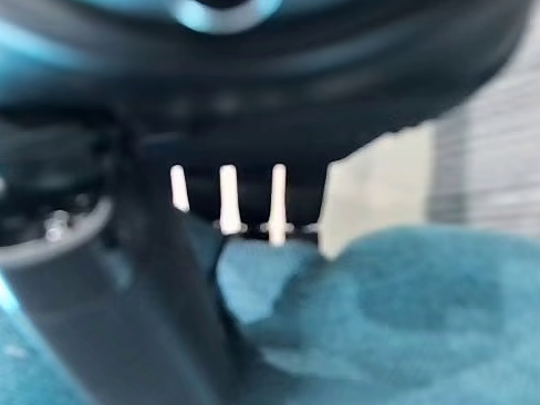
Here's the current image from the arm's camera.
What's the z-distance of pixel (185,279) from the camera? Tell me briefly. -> Its depth is about 78 mm.
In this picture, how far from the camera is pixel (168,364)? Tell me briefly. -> Looks like 81 mm.
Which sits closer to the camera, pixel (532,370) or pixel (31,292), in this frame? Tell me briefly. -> Should be pixel (31,292).
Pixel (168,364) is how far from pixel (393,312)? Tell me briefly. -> I get 83 mm.
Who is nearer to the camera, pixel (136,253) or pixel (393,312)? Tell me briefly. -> It's pixel (136,253).
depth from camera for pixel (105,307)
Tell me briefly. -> Estimated at 65 mm.
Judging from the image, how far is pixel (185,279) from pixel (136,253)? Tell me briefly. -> About 17 mm.
